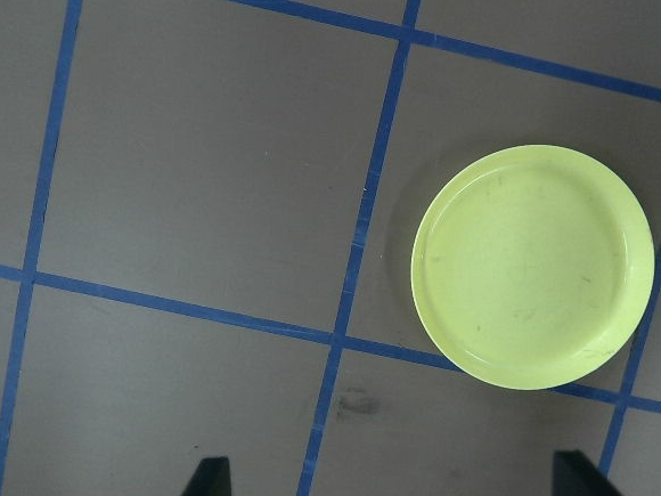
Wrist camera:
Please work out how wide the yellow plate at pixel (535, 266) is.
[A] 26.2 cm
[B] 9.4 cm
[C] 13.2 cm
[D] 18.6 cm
D
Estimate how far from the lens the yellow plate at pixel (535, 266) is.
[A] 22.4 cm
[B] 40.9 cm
B
